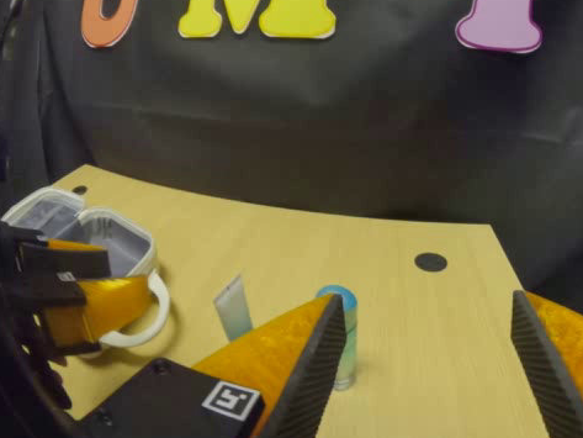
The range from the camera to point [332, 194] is 82 cm.
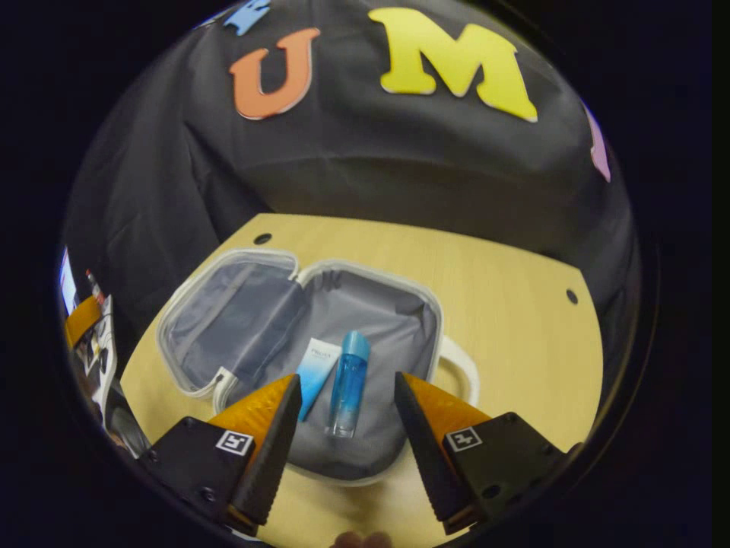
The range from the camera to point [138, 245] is 69 cm.
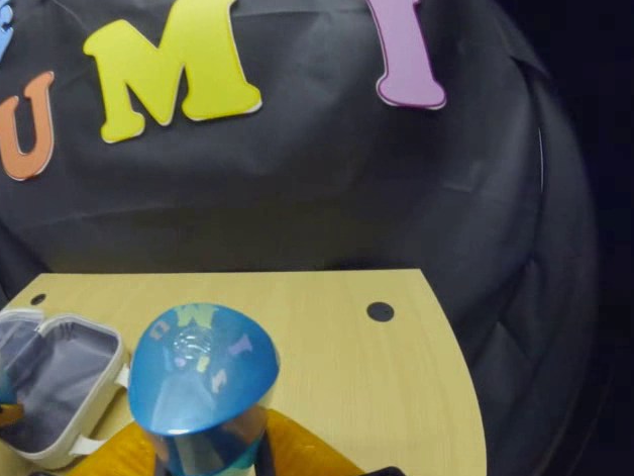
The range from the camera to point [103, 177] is 66 cm.
